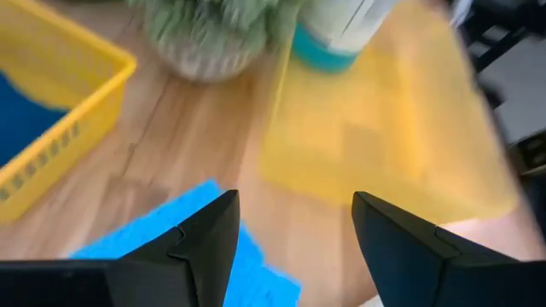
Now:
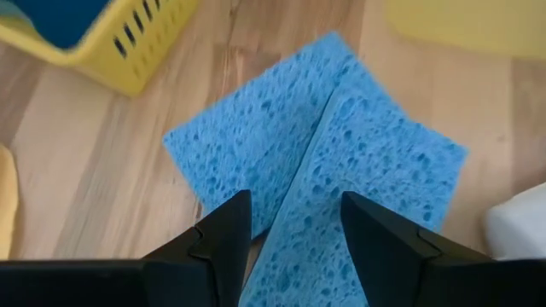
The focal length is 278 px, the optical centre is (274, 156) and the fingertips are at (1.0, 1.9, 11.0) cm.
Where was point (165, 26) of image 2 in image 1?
[64, 158]
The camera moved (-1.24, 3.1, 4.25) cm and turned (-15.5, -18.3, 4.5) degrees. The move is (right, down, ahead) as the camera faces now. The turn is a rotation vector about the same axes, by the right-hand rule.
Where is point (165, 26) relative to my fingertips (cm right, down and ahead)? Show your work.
Match in image 1: (64, 158)
Lens distortion: small
Corrected for the turn = (64, 158) rotated by (15.5, 18.3, -4.5) degrees = (174, 98)
Shift in y = 98 − 26 = 72 px
Pixels from centre = 98 − 156 = -58 px
Depth = (focal length × move down − pixels from centre × move ahead) / shift = (278 × 3.1 − (-58) × 4.25) / 72 = (861.8 − (-246.5)) / 72 = 1108.3 / 72 = 15.4 cm
Right of the camera ≈ -6.2 cm
Down from the camera ≈ -7.3 cm
Offset = (right, down, depth) − fingertips = (-6.2, -7.3, 15.4) − (1.0, 1.9, 11.0) = (-7.2, -9.2, 4.4) cm
Would closing now pinch that exact spot? no
